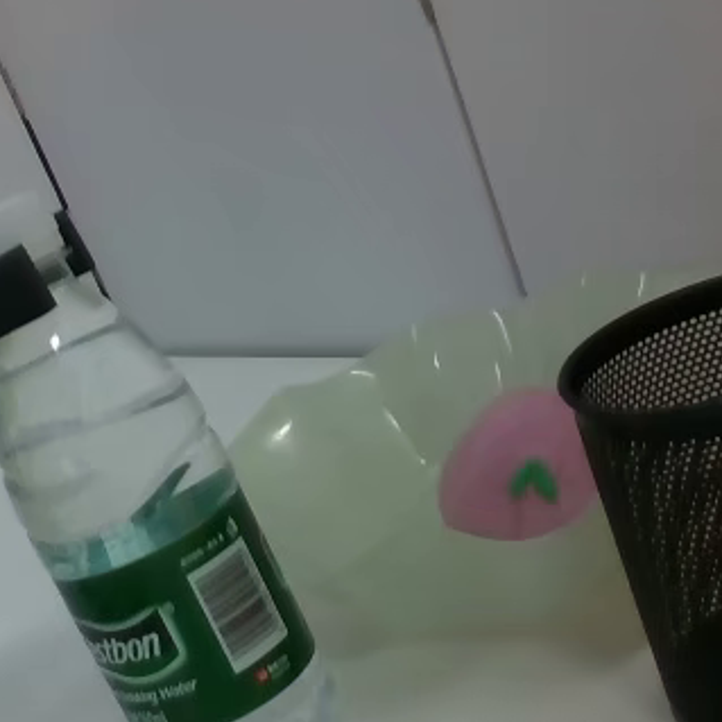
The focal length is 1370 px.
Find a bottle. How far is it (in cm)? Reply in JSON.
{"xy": [134, 514], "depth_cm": 35.0}
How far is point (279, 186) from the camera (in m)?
0.77
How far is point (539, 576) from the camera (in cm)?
43.6
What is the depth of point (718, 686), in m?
0.34
